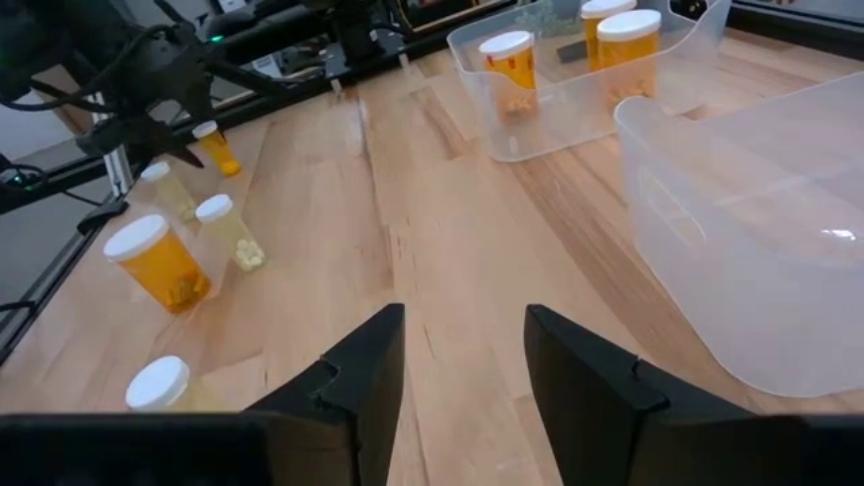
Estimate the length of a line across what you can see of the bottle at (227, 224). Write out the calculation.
Actual size ~ 6.4 cm
Edge pixels: (207, 200), (261, 264)
Apparent size = sqrt((261 - 207)**2 + (264 - 200)**2) = 84 px
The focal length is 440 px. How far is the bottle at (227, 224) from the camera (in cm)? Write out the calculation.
Depth = focal length * actual size / apparent size = 440 * 6.4 / 84 = 33.5 cm
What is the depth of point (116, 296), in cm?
39.2
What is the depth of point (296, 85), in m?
0.662
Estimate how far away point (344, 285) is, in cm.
30.7
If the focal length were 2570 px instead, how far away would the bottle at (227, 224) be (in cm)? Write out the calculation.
Depth = focal length * actual size / apparent size = 2570 * 6.4 / 84 = 195.8 cm
